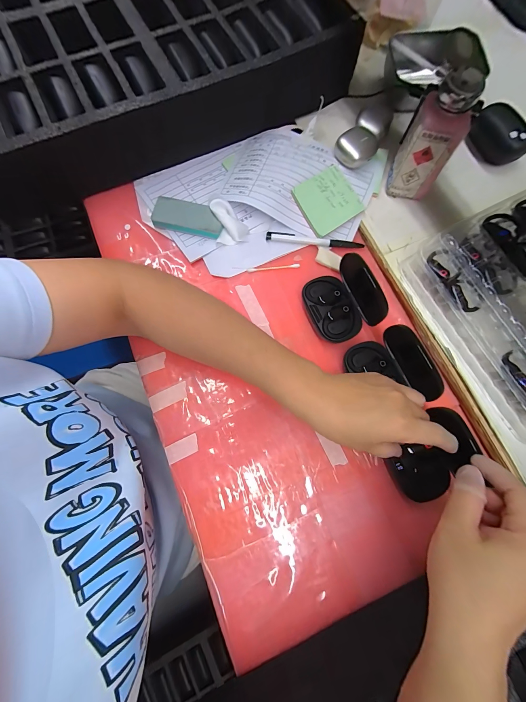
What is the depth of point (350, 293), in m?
0.303
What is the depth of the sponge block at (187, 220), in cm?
36.7
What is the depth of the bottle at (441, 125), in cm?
33.3
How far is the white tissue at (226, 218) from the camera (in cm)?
36.9
